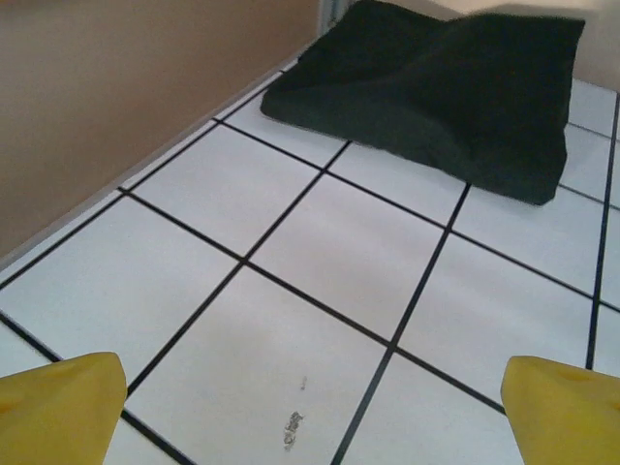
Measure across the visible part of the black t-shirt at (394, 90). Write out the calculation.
Actual size ~ 23.9 cm
Edges: (281, 75), (567, 113)
Size in the image = sqrt((567 - 281)**2 + (113 - 75)**2) = 289 px
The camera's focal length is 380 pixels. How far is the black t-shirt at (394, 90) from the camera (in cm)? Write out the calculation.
Distance from the camera = focal length * actual size / size in the image = 380 * 23.9 / 289 = 31.4 cm
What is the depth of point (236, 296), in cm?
21.9
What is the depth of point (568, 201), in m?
0.294
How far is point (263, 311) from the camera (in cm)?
21.5
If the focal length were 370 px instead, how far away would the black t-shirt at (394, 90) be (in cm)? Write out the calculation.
Distance from the camera = focal length * actual size / size in the image = 370 * 23.9 / 289 = 30.6 cm
